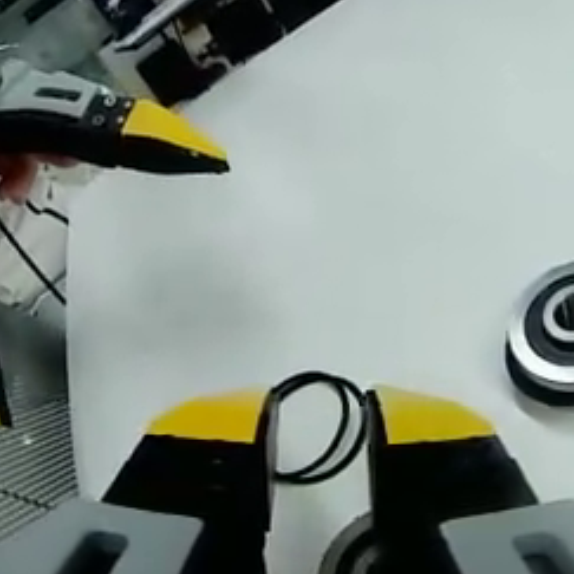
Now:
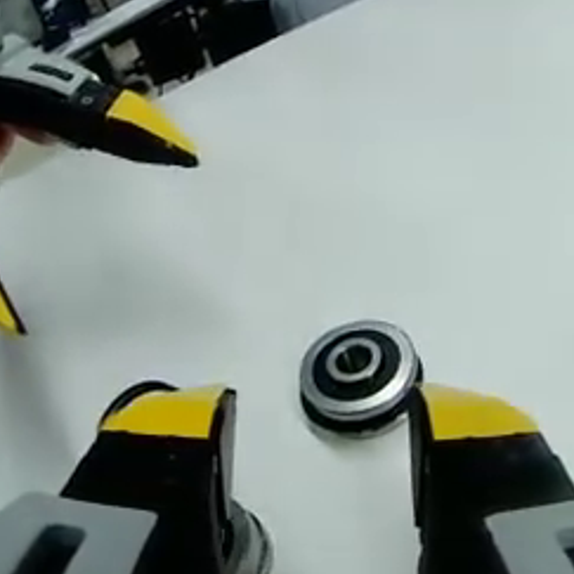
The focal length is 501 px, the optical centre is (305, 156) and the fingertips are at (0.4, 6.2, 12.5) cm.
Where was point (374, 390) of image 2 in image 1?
out of view
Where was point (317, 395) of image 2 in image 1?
[533, 360]
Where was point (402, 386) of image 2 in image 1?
out of view
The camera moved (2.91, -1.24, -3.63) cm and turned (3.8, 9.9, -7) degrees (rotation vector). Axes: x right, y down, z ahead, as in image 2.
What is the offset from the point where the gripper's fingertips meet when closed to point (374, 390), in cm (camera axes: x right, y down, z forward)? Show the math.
Same point in image 1: out of view, so can't triangulate
Depth: about 15.2 cm
Right of the camera: about 2.3 cm
Down from the camera: about 7.8 cm
From the fingertips = (right, down, depth) - fingertips = (2.3, 7.8, 15.2) - (0.4, 6.2, 12.5) = (1.9, 1.6, 2.7) cm
Between the fingers? no
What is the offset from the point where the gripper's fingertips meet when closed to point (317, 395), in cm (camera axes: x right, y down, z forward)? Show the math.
Same point in image 1: (533, 360)
Lens distortion: too large to triangulate
Depth: about 15.8 cm
Right of the camera: about 0.4 cm
Down from the camera: about 8.2 cm
From the fingertips = (right, down, depth) - fingertips = (0.4, 8.2, 15.8) - (0.4, 6.2, 12.5) = (0.0, 2.0, 3.3) cm
Between the fingers? no
